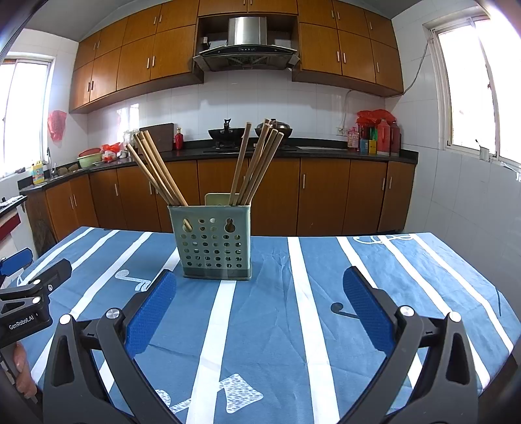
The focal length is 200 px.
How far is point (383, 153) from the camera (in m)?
1.630
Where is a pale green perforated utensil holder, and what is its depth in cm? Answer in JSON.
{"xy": [214, 250], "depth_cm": 33.3}
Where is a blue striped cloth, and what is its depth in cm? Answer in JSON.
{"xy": [261, 349], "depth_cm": 21.6}
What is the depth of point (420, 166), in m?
1.400
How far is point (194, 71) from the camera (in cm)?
138.4
